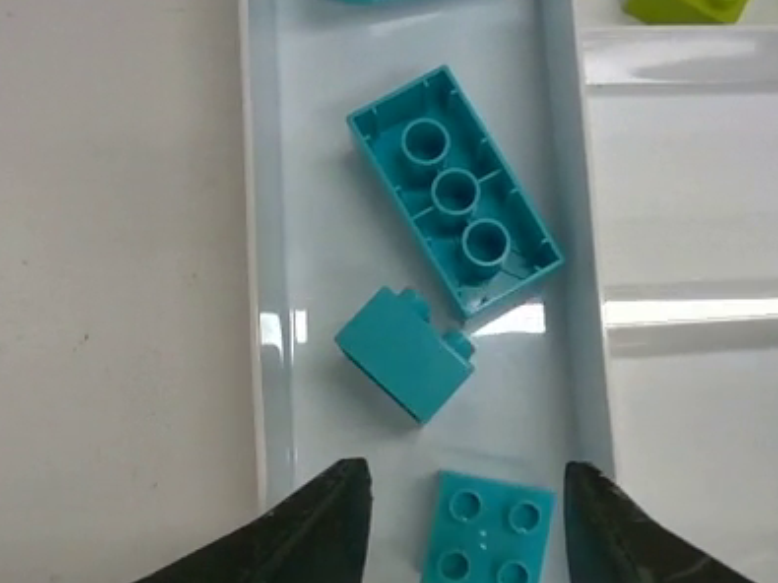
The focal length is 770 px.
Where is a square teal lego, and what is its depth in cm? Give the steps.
Pixel: (491, 538)
Edges: (432, 528), (546, 550)
Apparent span = sqrt((546 - 432)^2 + (550 - 528)^2) = 116 px
Real span: about 3.1 cm
Depth = focal length * real span / apparent span = 770 * 3.1 / 116 = 20.6 cm
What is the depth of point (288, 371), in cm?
21.9
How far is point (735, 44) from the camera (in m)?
0.218
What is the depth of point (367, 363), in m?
0.192
